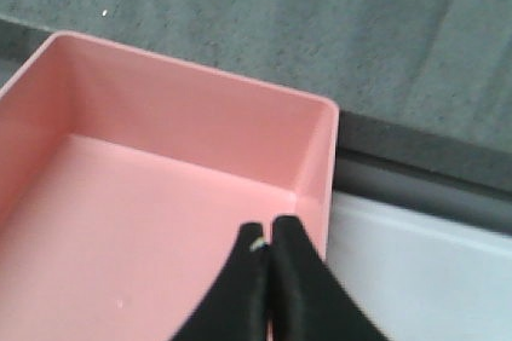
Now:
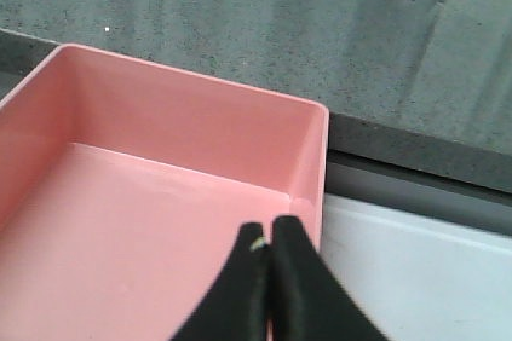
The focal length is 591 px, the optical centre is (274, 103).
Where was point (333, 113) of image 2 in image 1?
[343, 110]
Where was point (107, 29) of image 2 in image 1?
[105, 12]
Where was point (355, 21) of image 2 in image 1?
out of view
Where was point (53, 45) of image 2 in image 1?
[47, 33]
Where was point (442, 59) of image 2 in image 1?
[461, 44]
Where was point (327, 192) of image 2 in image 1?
[335, 191]
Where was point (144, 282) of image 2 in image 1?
[141, 292]
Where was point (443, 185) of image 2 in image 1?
[457, 185]
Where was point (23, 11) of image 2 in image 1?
out of view
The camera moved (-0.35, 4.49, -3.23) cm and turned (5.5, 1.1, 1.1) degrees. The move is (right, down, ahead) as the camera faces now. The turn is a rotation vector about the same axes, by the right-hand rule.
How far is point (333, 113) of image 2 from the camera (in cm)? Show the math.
In image 1: (343, 110)
Lens distortion: small
Without the rotation = (343, 110) rotated by (-5.5, -1.1, -1.1) degrees = (333, 166)
Parallax in y = 166 - 113 = 53 px
Pixels from centre = 166 - 103 = 63 px
Depth = (focal length × move down - pixels from centre × move ahead) / parallax = (591 × 4.49 - 63 × (-3.23)) / 53 = (2653.59 - (-203.49)) / 53 = 2857.08 / 53 = 53.9 cm
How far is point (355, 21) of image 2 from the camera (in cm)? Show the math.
In image 1: out of view, so can't triangulate
Depth by eye ≈ 74.2 cm
